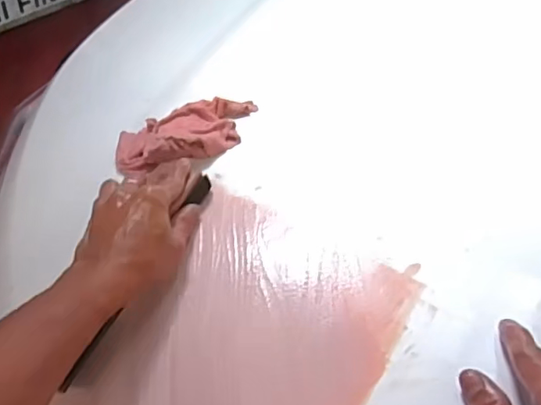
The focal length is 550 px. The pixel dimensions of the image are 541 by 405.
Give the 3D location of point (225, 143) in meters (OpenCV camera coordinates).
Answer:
(-0.050, -0.063, 0.582)

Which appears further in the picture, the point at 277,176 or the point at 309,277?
the point at 277,176

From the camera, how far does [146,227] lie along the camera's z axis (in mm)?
435

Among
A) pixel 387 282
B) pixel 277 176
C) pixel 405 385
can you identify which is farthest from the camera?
pixel 277 176

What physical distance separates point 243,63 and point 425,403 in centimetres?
48.5

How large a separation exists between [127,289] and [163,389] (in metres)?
0.082

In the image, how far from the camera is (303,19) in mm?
801

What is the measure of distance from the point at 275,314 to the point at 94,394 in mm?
155

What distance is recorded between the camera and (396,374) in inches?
16.03

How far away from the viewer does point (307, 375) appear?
409 mm

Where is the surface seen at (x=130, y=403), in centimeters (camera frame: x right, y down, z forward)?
(-10.7, 15.3, 41.1)

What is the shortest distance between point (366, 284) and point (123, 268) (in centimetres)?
18.8

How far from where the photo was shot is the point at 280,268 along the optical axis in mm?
468

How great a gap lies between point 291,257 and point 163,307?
0.378 feet

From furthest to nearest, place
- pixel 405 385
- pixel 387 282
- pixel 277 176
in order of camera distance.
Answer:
pixel 277 176 > pixel 387 282 > pixel 405 385

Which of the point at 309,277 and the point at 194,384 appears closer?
the point at 194,384

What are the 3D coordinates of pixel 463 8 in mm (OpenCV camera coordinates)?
(255, -266, 789)

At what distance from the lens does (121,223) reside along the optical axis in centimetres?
43.0

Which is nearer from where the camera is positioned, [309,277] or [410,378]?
[410,378]

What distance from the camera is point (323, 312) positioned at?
1.437 ft

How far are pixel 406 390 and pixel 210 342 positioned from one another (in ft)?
0.465

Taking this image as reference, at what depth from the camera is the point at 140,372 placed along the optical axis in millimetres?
424

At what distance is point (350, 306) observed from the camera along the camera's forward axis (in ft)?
1.442
